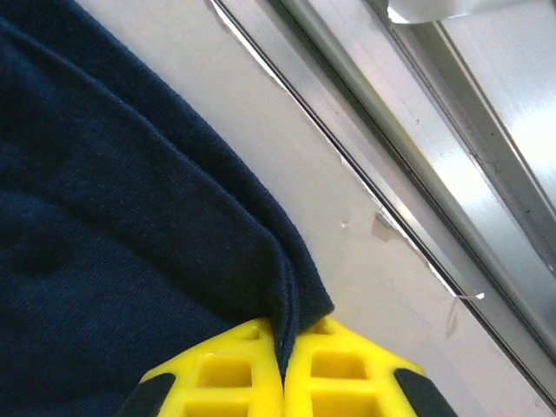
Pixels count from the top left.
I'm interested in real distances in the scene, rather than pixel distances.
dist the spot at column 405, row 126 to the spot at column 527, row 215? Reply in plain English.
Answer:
Roughly 41 millimeters.
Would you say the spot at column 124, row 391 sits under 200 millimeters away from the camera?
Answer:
Yes
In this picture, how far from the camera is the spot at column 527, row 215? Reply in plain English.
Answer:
Around 84 millimeters.
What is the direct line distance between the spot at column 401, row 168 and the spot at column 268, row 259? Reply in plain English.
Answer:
Roughly 37 millimeters in a straight line.
